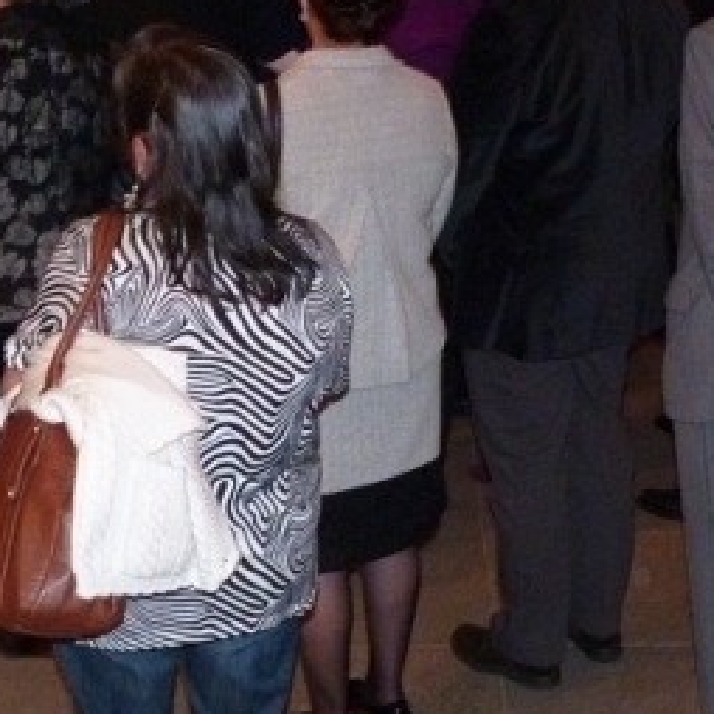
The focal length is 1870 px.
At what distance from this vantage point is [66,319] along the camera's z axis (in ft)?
8.77

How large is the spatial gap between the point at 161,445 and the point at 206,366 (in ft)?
0.58

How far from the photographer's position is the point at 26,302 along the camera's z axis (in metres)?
4.41

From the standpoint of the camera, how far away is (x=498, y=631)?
14.7 ft

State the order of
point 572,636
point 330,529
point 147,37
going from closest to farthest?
point 147,37 → point 330,529 → point 572,636

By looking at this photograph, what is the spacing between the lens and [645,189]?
4075 millimetres

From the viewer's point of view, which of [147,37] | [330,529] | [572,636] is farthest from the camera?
[572,636]

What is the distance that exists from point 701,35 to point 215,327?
1.18m

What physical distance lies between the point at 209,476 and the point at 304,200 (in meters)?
0.93

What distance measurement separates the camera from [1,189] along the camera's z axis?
4314 mm

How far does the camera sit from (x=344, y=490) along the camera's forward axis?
3.73 m

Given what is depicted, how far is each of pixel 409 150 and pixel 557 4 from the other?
1.81ft

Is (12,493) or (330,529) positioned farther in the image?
(330,529)

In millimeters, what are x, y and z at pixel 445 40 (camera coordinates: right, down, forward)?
(244, -875, 5134)

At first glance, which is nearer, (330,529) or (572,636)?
(330,529)

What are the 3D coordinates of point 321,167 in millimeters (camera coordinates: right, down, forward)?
(-66, -358, 3525)

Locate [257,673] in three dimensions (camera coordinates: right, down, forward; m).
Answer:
(-0.15, 0.49, 2.93)

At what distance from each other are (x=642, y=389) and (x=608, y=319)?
2517 millimetres

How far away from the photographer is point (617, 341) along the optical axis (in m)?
4.13

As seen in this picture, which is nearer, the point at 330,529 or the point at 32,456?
the point at 32,456

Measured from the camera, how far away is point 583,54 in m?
3.91

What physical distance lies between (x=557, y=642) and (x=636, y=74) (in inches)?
54.0

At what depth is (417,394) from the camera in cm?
375
